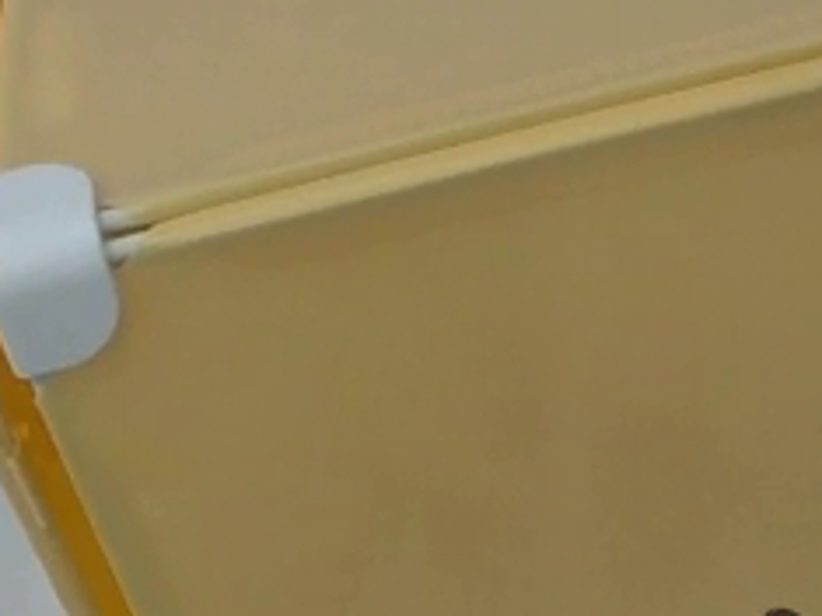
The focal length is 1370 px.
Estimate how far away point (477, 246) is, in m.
0.24
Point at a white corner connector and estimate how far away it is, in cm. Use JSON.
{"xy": [36, 239], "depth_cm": 22.6}
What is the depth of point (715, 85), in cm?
22.9
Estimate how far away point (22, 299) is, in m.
0.23
